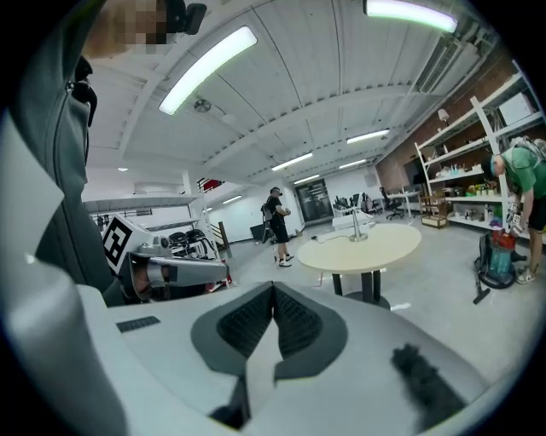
* **pixel <372, 183> depth from viewpoint:** 5.0 m.
* **pixel <215, 249> z-depth:** 2.2 m.
* **excess range of pixel <319, 207> relative to pixel <240, 180>:** 1.1 m.
